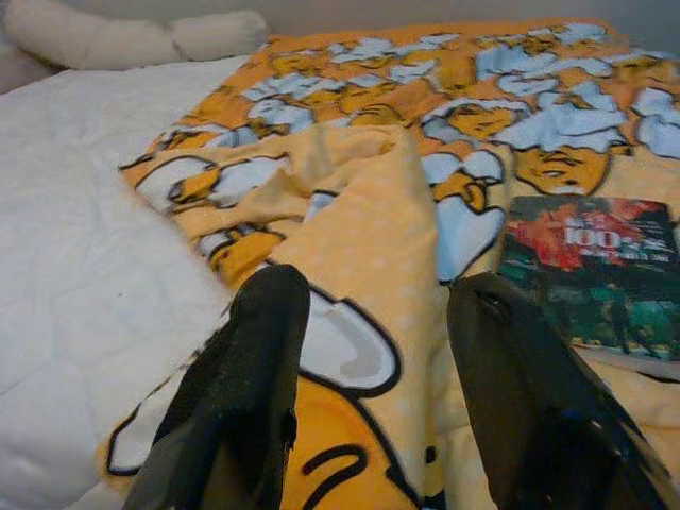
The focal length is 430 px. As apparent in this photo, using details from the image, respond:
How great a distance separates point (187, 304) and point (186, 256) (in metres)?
0.077

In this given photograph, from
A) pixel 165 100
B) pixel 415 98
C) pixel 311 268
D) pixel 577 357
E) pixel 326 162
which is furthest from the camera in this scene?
pixel 165 100

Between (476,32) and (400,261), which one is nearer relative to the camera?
(400,261)

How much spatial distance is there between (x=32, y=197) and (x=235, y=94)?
424mm

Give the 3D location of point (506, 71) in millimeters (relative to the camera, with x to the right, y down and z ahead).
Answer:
(314, -354, 817)

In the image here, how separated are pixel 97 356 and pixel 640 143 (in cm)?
64.1

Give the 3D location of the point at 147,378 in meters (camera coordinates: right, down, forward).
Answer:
(-0.158, 0.099, 0.351)

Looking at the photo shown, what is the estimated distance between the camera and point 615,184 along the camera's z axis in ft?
1.513

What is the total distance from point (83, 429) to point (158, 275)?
163 millimetres

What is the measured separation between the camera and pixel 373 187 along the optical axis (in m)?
0.408

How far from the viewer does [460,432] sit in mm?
274

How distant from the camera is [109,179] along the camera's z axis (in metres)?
0.657

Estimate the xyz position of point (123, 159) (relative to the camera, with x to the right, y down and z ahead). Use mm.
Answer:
(-361, -161, 712)

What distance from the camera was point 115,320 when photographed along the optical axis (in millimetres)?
410

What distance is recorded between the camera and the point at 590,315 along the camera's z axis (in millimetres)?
328

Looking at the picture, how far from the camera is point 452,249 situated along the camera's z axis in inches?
15.61

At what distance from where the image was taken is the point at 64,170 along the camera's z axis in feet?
2.316

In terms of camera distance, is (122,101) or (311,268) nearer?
(311,268)

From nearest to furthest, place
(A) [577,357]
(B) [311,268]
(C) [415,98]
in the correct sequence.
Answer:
(A) [577,357], (B) [311,268], (C) [415,98]

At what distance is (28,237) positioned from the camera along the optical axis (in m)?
0.553

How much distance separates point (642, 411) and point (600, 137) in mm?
397

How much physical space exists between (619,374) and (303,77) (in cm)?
83.5

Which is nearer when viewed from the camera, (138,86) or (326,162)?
(326,162)
